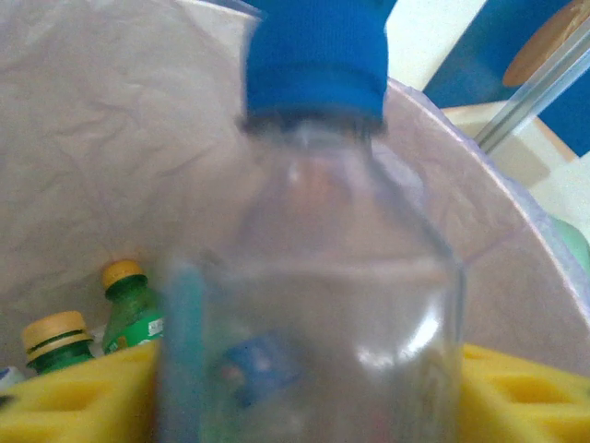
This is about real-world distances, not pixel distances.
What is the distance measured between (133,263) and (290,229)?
0.242 m

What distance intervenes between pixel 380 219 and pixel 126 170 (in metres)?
0.182

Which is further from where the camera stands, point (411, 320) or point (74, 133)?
point (74, 133)

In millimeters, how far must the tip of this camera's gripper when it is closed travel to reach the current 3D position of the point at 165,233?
206

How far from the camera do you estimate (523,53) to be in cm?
49.2

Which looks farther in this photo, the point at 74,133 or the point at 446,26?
the point at 446,26

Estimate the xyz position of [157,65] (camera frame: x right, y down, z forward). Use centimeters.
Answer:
(-6.5, -7.3, 16.9)

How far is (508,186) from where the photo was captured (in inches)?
5.88

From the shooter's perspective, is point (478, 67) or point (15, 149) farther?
point (478, 67)

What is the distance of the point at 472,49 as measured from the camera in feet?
1.401

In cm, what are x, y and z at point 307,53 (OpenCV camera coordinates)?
(0.3, -3.7, 7.9)

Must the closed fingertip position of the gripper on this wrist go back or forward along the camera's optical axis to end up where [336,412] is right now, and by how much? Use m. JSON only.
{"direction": "back", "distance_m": 0.029}

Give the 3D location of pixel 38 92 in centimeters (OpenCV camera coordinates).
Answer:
(-10.9, -5.4, 15.2)

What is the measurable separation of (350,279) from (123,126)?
0.169 meters

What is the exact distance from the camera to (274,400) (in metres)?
0.064

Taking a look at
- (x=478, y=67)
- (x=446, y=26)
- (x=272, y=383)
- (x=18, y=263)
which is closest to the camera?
(x=272, y=383)

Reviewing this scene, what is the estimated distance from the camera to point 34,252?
0.212 m

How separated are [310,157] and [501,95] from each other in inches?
24.55

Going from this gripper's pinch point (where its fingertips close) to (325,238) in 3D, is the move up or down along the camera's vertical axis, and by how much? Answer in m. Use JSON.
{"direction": "up", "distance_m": 0.031}

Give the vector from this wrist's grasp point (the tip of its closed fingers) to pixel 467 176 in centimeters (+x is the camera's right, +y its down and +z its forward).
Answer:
(7.4, -5.4, 6.5)

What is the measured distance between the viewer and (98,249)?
0.832ft

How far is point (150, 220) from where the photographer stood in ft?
0.838

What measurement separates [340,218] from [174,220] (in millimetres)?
210

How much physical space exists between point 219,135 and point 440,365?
17.0cm

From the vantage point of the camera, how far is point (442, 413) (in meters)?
0.073

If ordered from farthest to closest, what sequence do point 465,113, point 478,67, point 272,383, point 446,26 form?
point 465,113
point 478,67
point 446,26
point 272,383

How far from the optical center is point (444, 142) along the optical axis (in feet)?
0.529
